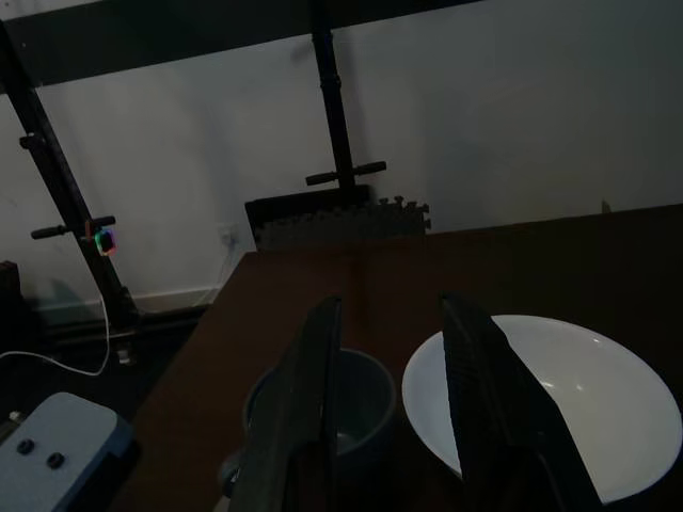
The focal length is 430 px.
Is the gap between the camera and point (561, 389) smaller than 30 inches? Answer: yep
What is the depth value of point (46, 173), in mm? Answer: 1117 millimetres
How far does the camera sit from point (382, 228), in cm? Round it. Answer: 120 centimetres
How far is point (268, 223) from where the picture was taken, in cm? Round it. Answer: 126 centimetres
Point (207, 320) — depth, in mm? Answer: 515 millimetres
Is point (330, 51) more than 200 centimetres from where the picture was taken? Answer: nope
